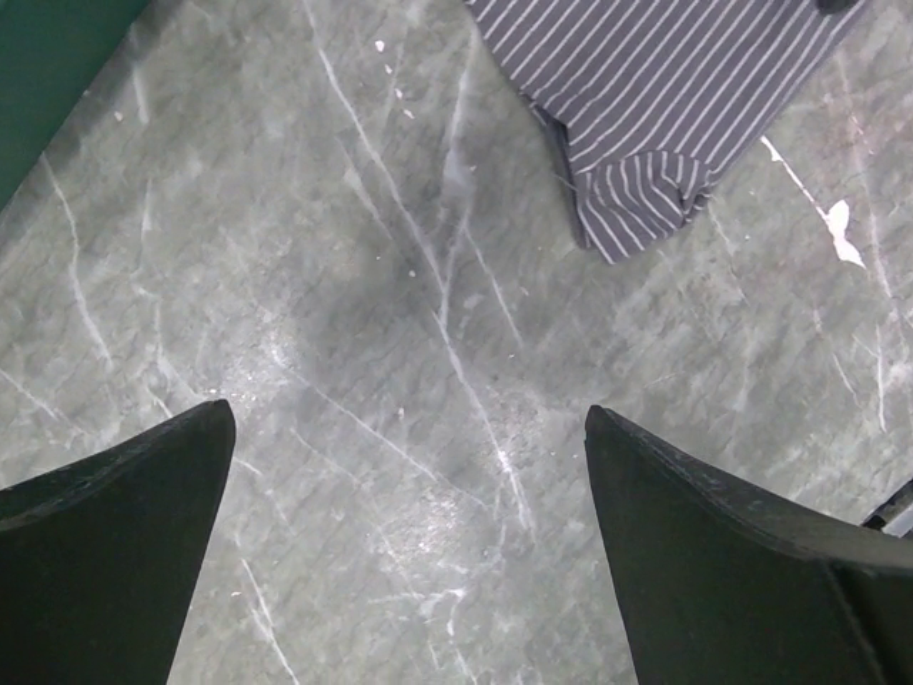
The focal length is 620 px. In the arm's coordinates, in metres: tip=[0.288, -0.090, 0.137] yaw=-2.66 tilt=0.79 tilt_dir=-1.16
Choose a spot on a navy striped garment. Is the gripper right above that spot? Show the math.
Navy striped garment: pixel (666, 77)
Going straight down, the gripper lands at: (401, 357)
Offset right in the image ≈ 0.115 m
Offset up in the image ≈ 0.123 m
Image right, in the arm's axes = (cos(yaw), sin(yaw)) = (cos(-2.66), sin(-2.66)) = (-0.886, -0.463)
Image up, in the arm's axes = (-sin(yaw), cos(yaw)) = (0.463, -0.886)
Move = offset right · image right + offset up · image up = 0.115 · (-0.886, -0.463) + 0.123 · (0.463, -0.886) = (-0.045, -0.162) m
Goal = tip + move = (0.288, -0.090) + (-0.045, -0.162) = (0.243, -0.252) m
Distance to move = √((-0.045)² + (-0.162)²) = 0.168 m
Lined up (within 0.02 m)? 0.168 ≥ 0.02, so no
